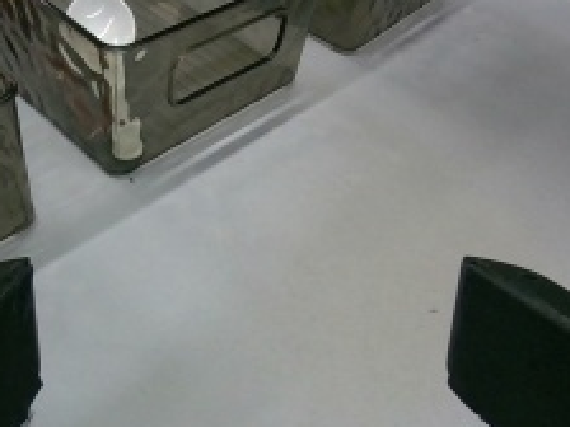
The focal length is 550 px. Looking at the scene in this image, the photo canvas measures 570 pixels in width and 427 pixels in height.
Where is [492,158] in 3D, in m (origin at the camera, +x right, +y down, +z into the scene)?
(0.122, -0.032, 0.356)

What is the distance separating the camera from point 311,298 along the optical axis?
0.847 feet

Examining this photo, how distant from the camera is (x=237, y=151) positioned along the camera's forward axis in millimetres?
314

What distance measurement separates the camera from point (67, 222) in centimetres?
25.6

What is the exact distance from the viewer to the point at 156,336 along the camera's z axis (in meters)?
0.227

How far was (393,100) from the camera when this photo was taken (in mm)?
377

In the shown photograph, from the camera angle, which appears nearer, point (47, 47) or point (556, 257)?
point (47, 47)

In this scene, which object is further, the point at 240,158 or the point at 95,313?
the point at 240,158

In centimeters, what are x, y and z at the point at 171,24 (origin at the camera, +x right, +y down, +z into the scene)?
(-8.0, -13.2, 38.5)

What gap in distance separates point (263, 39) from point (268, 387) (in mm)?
240

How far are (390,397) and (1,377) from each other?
188 millimetres

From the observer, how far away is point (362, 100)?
371 mm

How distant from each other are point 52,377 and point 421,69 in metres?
0.320

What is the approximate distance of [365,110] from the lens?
0.364m

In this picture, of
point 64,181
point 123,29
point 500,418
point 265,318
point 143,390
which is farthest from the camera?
point 123,29

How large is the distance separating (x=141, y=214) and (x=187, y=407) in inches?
4.02

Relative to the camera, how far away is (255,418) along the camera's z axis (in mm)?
214

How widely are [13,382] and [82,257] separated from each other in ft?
0.570

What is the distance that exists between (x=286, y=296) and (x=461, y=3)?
0.344 m

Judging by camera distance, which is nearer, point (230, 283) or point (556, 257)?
point (230, 283)

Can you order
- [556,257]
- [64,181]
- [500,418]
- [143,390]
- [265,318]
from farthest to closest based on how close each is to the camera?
[556,257], [64,181], [265,318], [143,390], [500,418]

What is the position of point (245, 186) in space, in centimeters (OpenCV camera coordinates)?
(-2.2, -1.4, 29.7)

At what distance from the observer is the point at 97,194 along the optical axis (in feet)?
0.891
